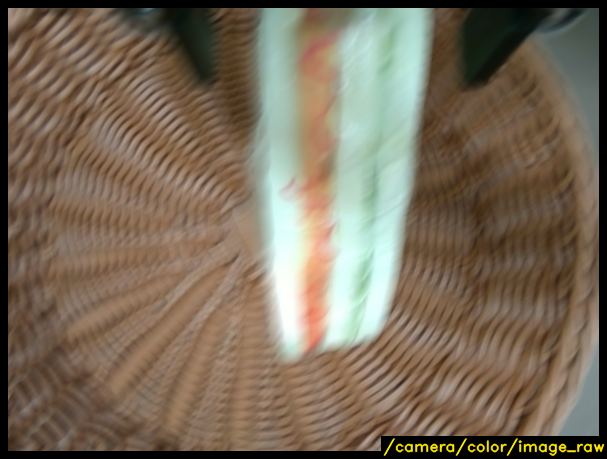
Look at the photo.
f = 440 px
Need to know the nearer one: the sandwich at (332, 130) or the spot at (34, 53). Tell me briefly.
Looks like the sandwich at (332, 130).

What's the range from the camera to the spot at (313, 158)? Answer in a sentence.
I'd estimate 0.137 m.

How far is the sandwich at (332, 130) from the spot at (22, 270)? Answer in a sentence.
My estimate is 0.167 m.

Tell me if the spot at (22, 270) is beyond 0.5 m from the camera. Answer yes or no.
no

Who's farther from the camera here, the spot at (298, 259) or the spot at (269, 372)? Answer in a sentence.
The spot at (269, 372) is further away.

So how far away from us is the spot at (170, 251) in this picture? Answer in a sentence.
It's 0.219 m away.

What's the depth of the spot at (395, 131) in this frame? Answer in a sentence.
I'd estimate 0.135 m.

